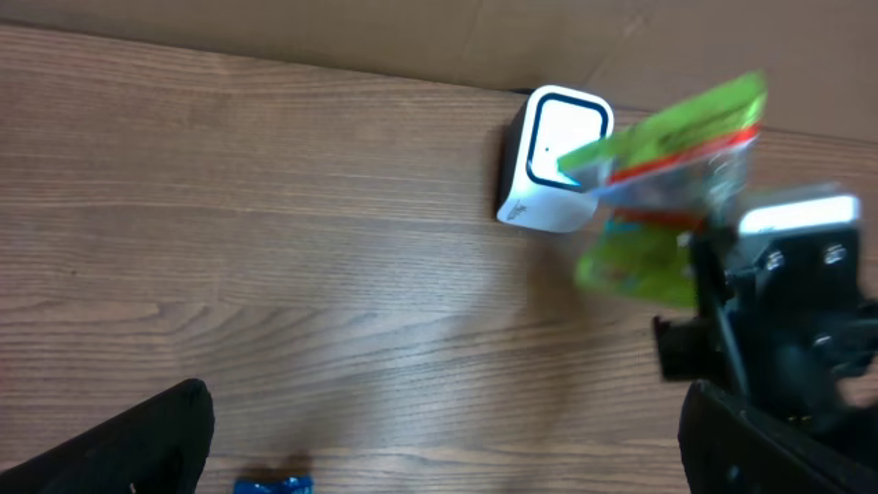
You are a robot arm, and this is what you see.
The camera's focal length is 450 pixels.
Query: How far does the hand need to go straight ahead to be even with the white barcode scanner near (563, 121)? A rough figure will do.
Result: about 14 in
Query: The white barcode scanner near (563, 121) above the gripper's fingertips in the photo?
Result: yes
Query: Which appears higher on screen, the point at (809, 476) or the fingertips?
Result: the fingertips
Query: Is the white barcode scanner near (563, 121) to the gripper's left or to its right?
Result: right
